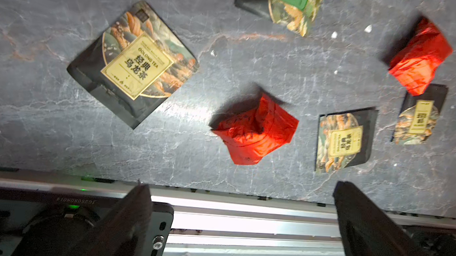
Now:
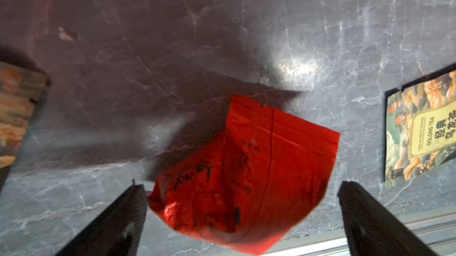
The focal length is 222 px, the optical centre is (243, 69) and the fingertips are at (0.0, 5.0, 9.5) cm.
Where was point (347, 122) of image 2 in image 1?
[302, 125]
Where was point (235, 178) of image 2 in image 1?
[261, 120]
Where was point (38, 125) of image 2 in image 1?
[185, 84]
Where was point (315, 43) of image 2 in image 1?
[294, 83]
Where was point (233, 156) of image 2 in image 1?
[262, 110]
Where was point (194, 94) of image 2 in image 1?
[245, 90]
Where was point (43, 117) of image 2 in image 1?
[189, 81]
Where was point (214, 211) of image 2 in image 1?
[252, 130]
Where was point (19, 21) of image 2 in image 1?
[201, 45]
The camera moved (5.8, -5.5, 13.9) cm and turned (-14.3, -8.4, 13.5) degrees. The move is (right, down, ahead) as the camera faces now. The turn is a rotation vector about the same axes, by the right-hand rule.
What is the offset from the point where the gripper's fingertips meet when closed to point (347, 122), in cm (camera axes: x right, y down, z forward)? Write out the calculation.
In image 1: (302, 125)
Lens distortion: small
Without the rotation = (302, 125) rotated by (14.3, 8.4, -13.5) degrees = (342, 51)
Parallax in y = 51 - 122 = -71 px
Pixels from centre = 51 - 69 = -18 px
Depth = (focal length * move down - pixels from centre * move ahead) / parallax = (222 * (-5.5) - (-18) * 13.9) / (-71) = (-1221 - (-250.2)) / (-71) = -970.8 / (-71) = 13.7 cm
Right of the camera: about 6.4 cm
Down from the camera: about 3.1 cm
From the fingertips = (right, down, depth) - fingertips = (6.4, 3.1, 13.7) - (0.0, 5.0, 9.5) = (6.4, -1.9, 4.2) cm
If I closed now, would that point be between the fingertips? no
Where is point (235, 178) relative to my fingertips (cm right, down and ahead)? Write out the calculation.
In image 1: (261, 120)
Lens distortion: small
Without the rotation = (261, 120) rotated by (14.3, 8.4, -13.5) degrees = (299, 55)
Parallax in y = 55 - 178 = -123 px
Pixels from centre = 55 - 69 = -14 px
Depth = (focal length * move down - pixels from centre * move ahead) / parallax = (222 * (-5.5) - (-14) * 13.9) / (-123) = (-1221 - (-194.6)) / (-123) = -1026.4 / (-123) = 8.3 cm
Right of the camera: about -0.3 cm
Down from the camera: about 3.8 cm
From the fingertips = (right, down, depth) - fingertips = (-0.3, 3.8, 8.3) - (0.0, 5.0, 9.5) = (-0.3, -1.2, -1.2) cm
If I closed now, would that point be between the fingertips? maybe
